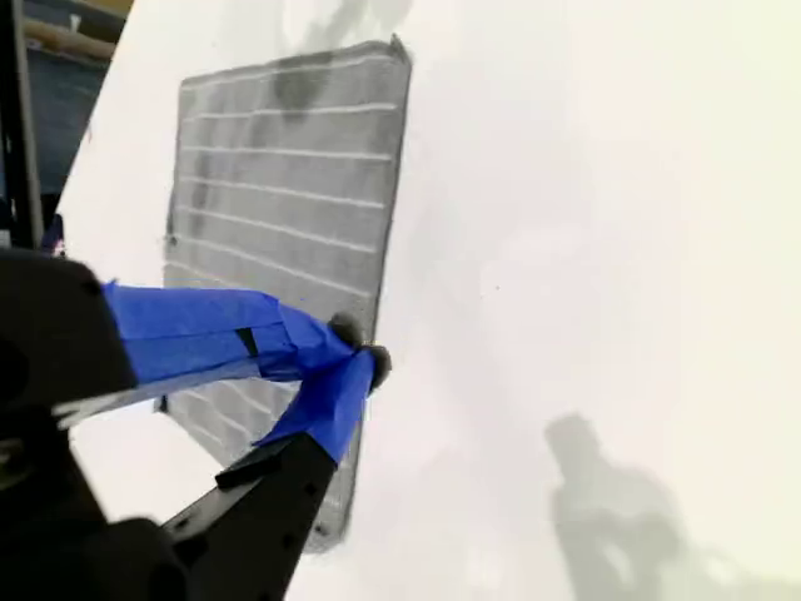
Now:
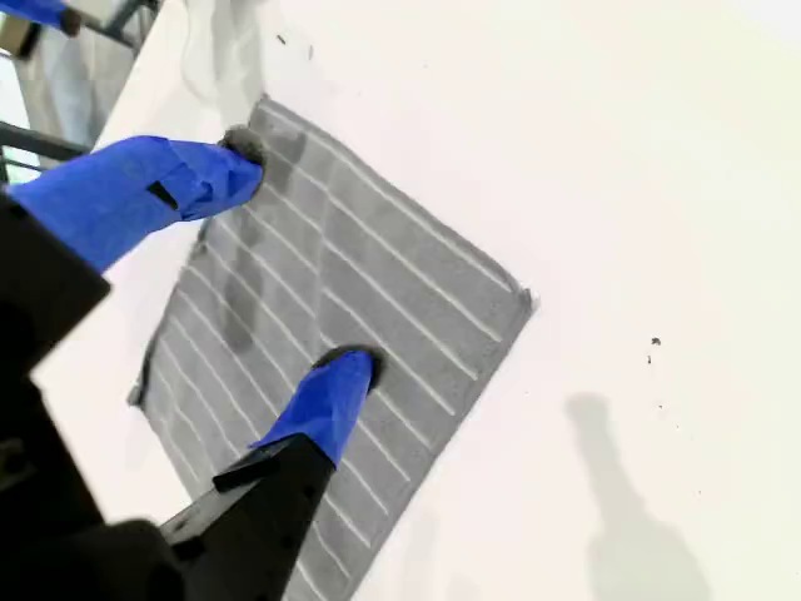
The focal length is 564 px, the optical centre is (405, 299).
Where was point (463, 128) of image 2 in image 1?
out of view
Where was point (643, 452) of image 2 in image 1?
out of view
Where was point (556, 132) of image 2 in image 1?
out of view
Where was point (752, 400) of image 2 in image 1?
out of view
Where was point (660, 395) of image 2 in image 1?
out of view
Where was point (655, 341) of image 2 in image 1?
out of view
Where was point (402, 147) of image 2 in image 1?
out of view
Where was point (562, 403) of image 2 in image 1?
out of view
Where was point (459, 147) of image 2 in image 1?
out of view
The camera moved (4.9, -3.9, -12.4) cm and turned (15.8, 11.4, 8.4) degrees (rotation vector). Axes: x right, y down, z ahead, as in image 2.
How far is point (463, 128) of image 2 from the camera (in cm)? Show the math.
Same point in image 1: out of view, so can't triangulate
Estimated depth ≈ 31.1 cm
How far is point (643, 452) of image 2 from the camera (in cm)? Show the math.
Same point in image 1: out of view, so can't triangulate
Estimated depth ≈ 24.6 cm
